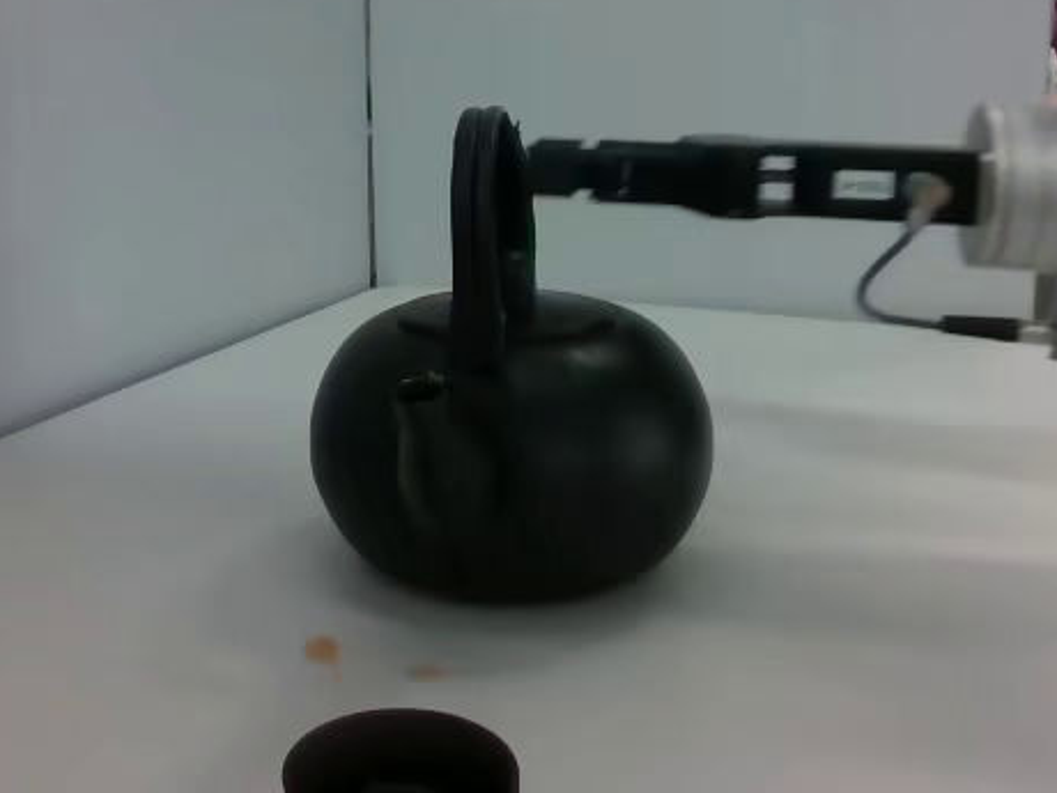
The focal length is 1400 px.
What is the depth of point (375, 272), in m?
0.96
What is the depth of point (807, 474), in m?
0.57
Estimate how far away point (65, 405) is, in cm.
70.2
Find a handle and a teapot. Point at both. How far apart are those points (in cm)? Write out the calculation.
Handle: at (488, 208), depth ≈ 41.3 cm
Teapot: at (515, 460), depth ≈ 40.9 cm
Difference in the image plane ≈ 7.5 cm
Depth difference = 41.3 - 40.9 = 0.4 cm
Distance = √(difference in the image plane² + depth difference²) = √(7.5² + 0.4²) = 7.5 cm
